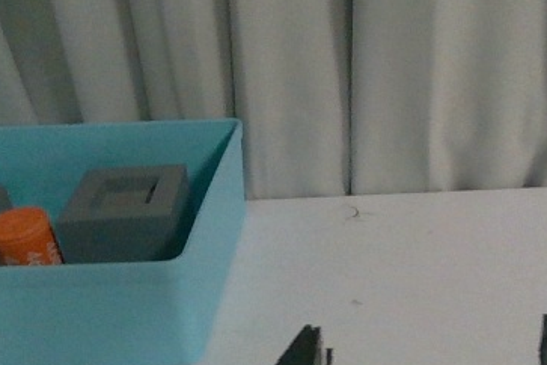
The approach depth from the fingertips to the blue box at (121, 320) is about 9.6 inches.
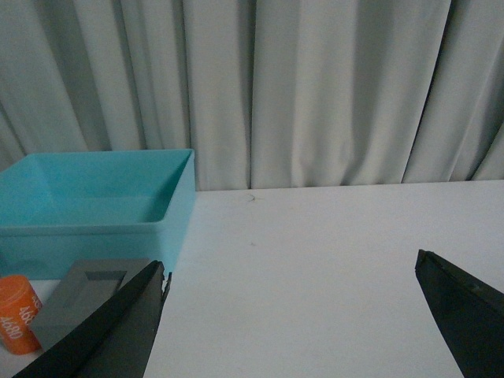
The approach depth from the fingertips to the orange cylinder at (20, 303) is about 5.9 inches.
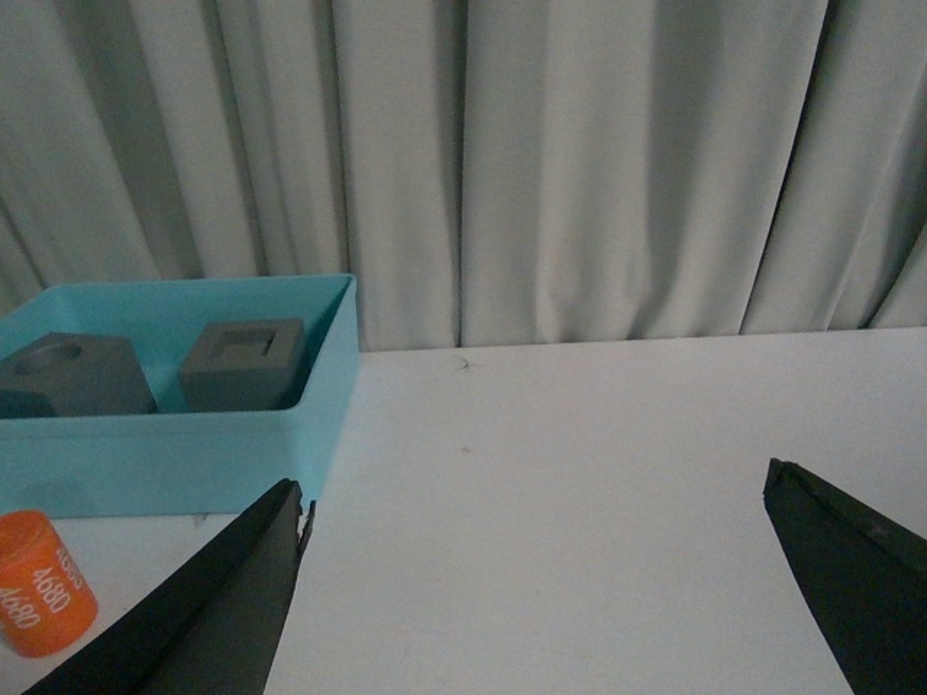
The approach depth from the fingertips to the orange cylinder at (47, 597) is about 5.6 inches.
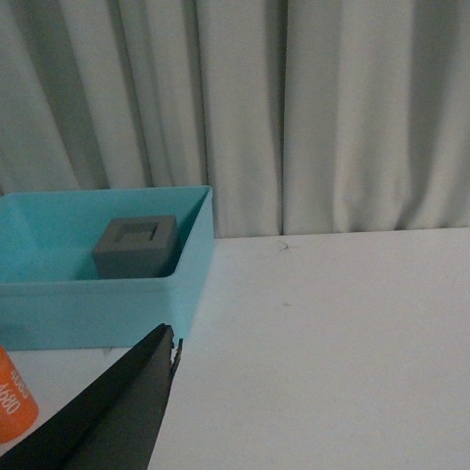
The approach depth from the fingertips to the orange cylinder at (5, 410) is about 5.6 inches.
